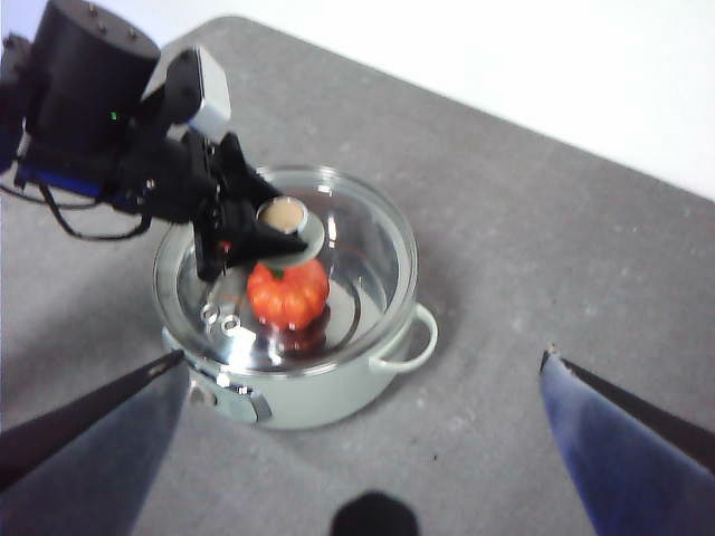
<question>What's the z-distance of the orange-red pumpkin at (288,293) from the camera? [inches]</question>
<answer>roughly 19.0 inches</answer>
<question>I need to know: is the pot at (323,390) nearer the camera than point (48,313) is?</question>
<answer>yep</answer>
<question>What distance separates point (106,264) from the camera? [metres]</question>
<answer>roughly 0.624 metres</answer>
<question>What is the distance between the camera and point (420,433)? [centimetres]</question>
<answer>roughly 50.7 centimetres</answer>
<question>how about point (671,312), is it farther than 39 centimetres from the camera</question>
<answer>yep</answer>
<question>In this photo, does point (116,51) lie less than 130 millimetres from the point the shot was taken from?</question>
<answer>nope</answer>
